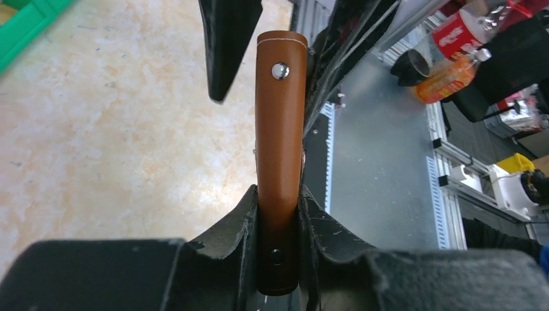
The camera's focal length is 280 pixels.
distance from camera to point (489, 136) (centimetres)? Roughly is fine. Approximately 338 cm.
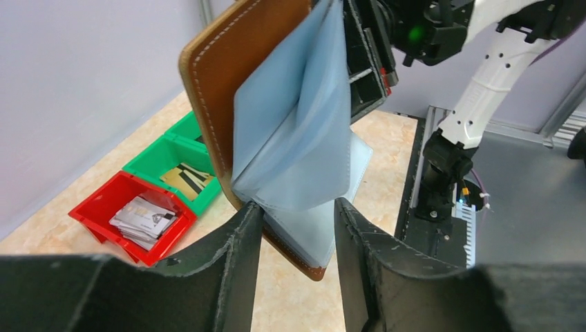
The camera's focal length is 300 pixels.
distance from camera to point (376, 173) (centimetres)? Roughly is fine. Approximately 69 cm.
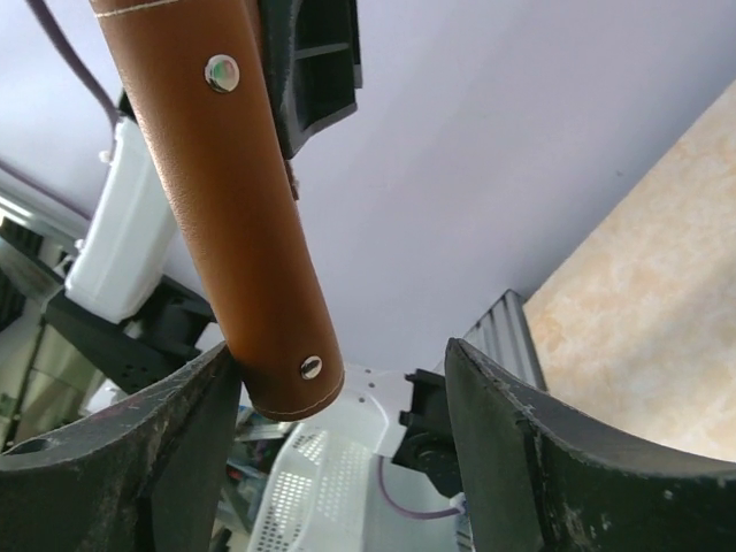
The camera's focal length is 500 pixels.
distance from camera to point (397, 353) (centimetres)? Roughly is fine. Approximately 82 cm.
